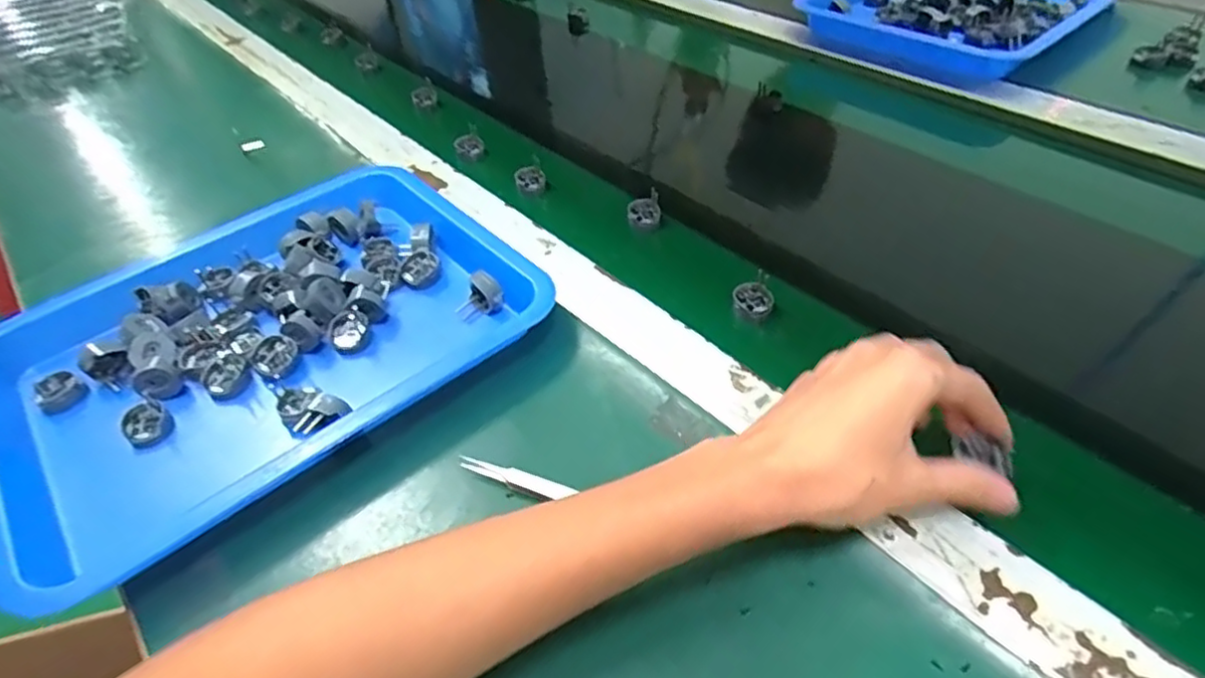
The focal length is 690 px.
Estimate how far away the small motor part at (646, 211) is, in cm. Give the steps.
Endpoints: (652, 186), (651, 229)
True size ≈ 3.5 cm
Apparent size = √((652 - 651)² + (229 - 186)²) = 43 px
Distance = focal length × true size / apparent size = 690 × 3.5 / 43 = 56.2 cm
